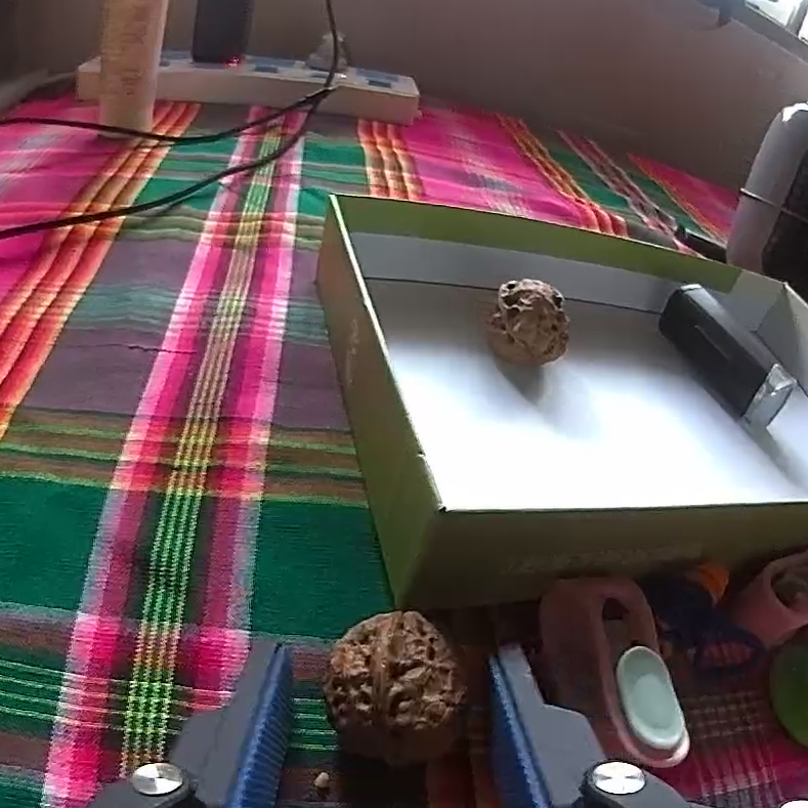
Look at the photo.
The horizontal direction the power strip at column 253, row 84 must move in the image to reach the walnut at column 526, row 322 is right.
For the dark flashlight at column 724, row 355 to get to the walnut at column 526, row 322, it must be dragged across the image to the left.
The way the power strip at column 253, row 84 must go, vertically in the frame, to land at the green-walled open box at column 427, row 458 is down.
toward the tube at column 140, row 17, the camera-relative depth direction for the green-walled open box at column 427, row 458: farther
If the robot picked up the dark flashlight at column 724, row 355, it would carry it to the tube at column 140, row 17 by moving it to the left in the frame.
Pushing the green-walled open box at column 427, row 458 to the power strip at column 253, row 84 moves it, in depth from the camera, farther
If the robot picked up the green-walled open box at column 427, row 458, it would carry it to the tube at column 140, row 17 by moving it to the left in the frame.
